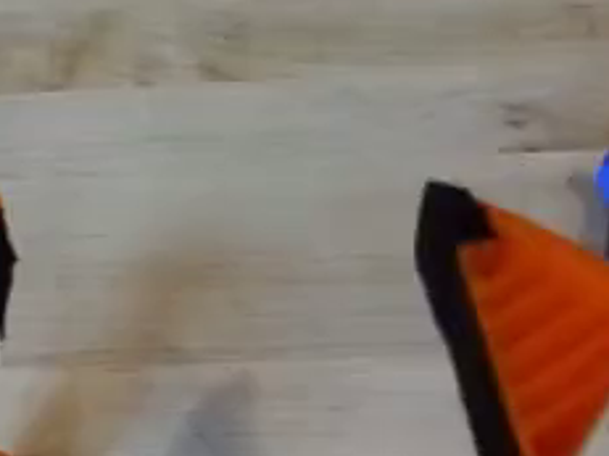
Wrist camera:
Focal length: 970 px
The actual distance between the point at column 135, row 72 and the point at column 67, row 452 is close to 18 centimeters.
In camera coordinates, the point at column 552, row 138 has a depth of 45 centimeters.
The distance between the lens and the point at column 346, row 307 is 43 centimeters.
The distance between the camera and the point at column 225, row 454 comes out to 41 centimeters.
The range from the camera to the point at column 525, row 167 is 45 centimeters.
